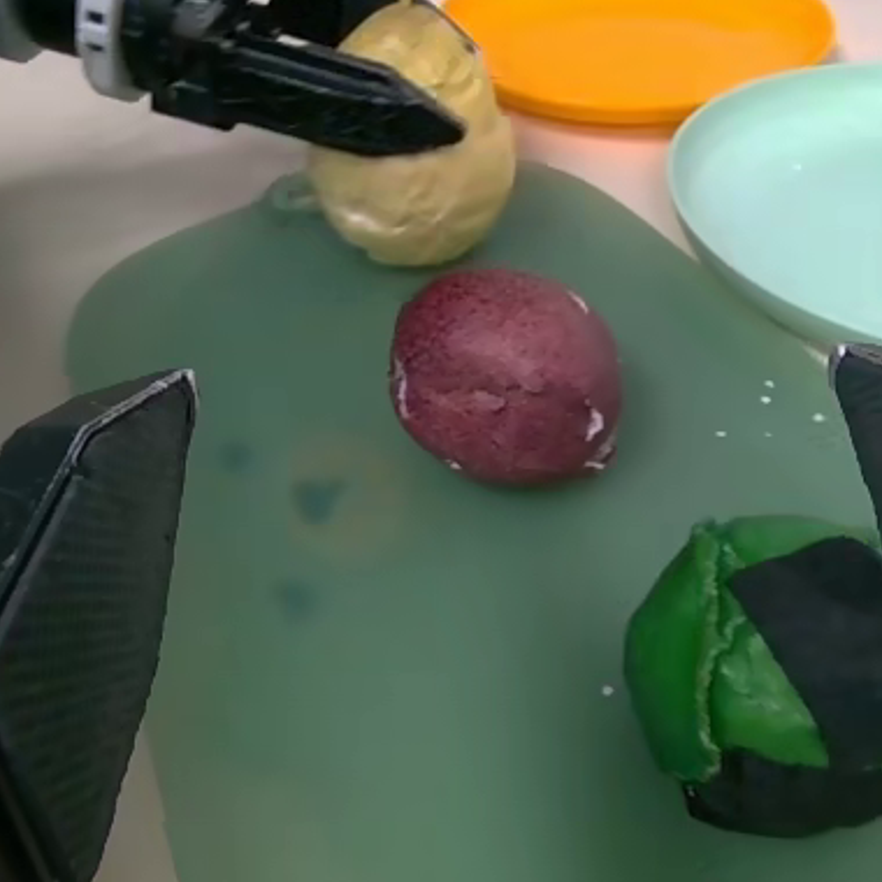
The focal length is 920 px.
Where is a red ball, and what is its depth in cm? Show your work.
Pixel: (507, 379)
Edge pixels: (391, 377), (618, 377)
Size in pixels = 618 - 391 = 227 px
Real size ~ 5.8 cm
Distance from the camera = focal length * real size / size in pixels = 920 * 5.8 / 227 = 23.5 cm
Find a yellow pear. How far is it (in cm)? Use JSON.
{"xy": [418, 210], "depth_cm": 29.8}
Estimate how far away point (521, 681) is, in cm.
20.4
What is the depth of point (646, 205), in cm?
35.6
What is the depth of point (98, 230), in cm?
36.5
